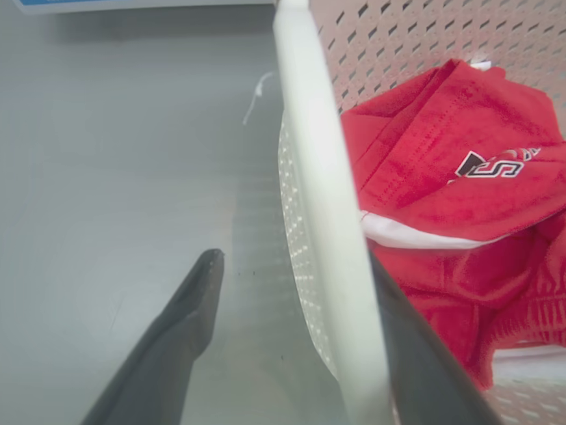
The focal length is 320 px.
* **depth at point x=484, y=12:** 0.180 m.
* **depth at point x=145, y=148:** 0.227 m.
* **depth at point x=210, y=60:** 0.247 m.
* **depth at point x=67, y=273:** 0.203 m.
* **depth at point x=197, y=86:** 0.241 m.
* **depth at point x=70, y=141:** 0.221 m.
